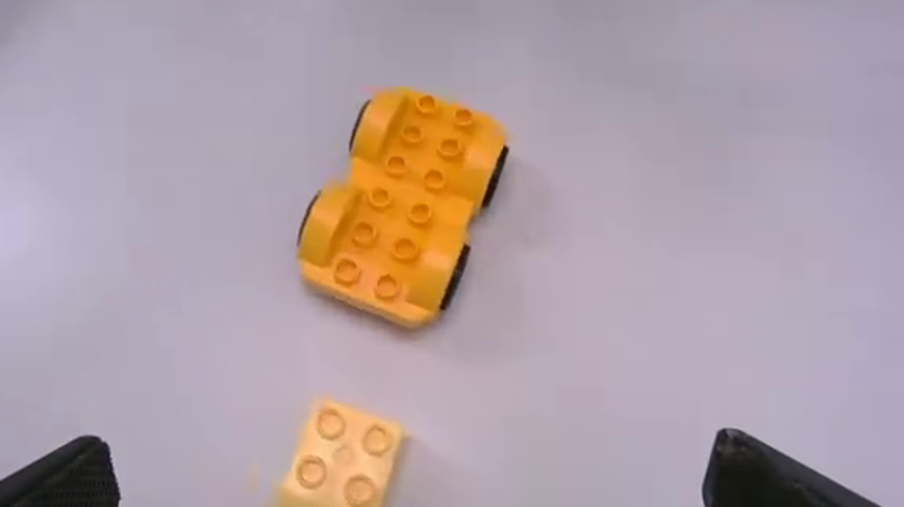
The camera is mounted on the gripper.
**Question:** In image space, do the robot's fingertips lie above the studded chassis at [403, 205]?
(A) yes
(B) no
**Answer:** B

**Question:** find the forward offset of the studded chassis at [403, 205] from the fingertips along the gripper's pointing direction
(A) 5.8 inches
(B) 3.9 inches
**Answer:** A

